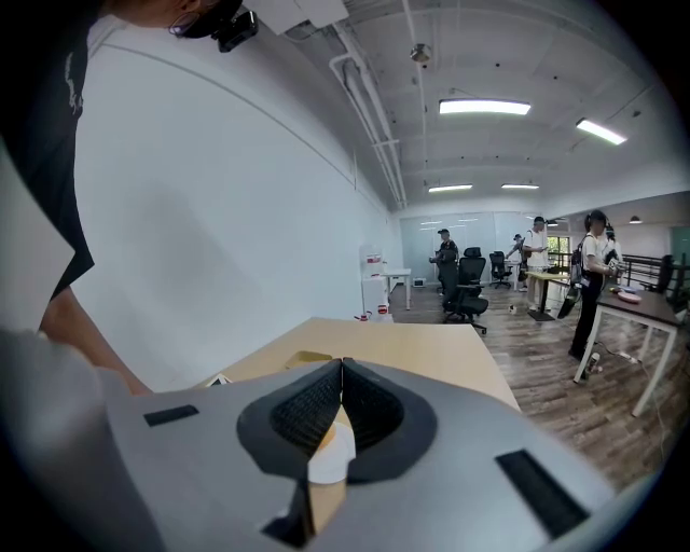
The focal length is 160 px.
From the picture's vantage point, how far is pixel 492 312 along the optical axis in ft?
7.242

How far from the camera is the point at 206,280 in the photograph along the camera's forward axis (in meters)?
0.499

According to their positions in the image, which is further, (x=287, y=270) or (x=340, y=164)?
(x=340, y=164)

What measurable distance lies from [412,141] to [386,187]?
1.421 meters

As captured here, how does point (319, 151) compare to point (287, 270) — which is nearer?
point (287, 270)

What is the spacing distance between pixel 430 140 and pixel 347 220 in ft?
9.665

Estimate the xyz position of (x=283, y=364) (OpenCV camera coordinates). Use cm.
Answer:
(-24.7, 35.0, 57.5)

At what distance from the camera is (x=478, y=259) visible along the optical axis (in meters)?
2.164

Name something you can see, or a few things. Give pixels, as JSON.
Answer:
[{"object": "plate", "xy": [328, 464]}]

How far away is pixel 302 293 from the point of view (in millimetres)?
1032

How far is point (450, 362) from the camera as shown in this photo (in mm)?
486

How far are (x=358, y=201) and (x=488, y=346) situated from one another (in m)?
2.420

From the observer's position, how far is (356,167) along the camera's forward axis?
2.006 metres

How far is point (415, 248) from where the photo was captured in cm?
468.8

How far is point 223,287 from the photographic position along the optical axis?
56.3 cm

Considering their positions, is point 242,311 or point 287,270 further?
point 287,270

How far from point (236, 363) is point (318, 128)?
1.849 metres

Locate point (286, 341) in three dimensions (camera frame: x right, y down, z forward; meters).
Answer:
(-0.303, 0.332, 0.776)
